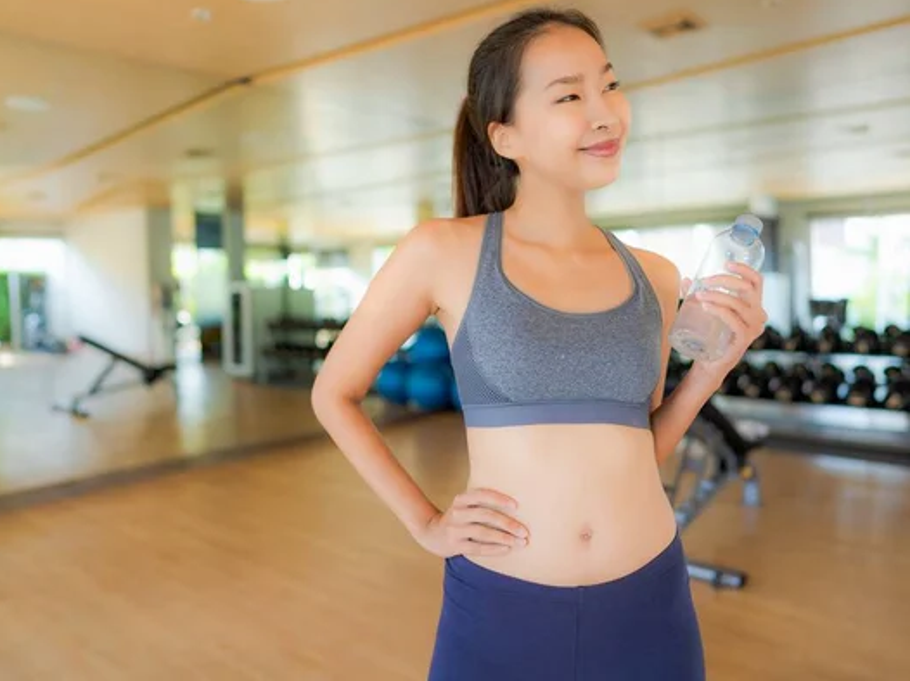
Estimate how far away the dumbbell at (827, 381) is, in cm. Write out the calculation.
Edges: (827, 363), (827, 404)
Actual size ≈ 28.7 cm
Size in the image = 404 − 363 = 41 px
Focal length ≈ 760 px
Distance = focal length × actual size / size in the image = 760 × 28.7 / 41 = 532.0 cm
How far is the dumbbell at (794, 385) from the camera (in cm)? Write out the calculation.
Edges: (777, 378), (814, 378)
Actual size ≈ 27.1 cm
Size in the image = 814 − 777 = 37 px
Distance = focal length × actual size / size in the image = 760 × 27.1 / 37 = 556.6 cm
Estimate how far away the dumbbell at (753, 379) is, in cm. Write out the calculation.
Edges: (750, 365), (750, 398)
Actual size ≈ 24.4 cm
Size in the image = 398 − 365 = 33 px
Distance = focal length × actual size / size in the image = 760 × 24.4 / 33 = 561.9 cm
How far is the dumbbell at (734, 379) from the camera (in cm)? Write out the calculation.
Edges: (745, 361), (726, 395)
Actual size ≈ 29.4 cm
Size in the image = √((745 − 726)² + (395 − 361)²) = 39 px
Distance = focal length × actual size / size in the image = 760 × 29.4 / 39 = 572.9 cm
